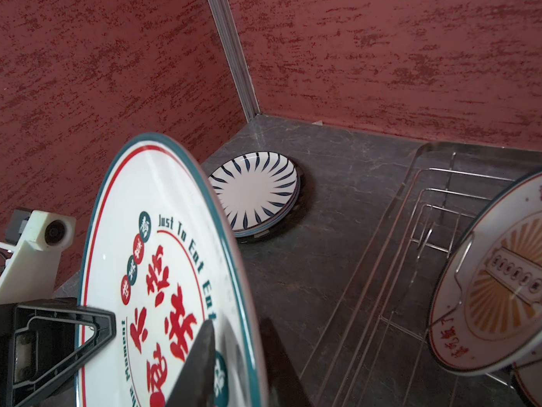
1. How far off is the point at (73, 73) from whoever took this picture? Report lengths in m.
0.441 meters
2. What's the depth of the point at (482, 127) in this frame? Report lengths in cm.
47.6 centimeters
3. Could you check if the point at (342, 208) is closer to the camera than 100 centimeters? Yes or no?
yes
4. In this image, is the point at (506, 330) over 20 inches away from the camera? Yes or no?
no
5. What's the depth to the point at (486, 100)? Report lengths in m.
0.444 meters
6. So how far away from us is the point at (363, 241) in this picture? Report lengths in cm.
41.3 centimeters
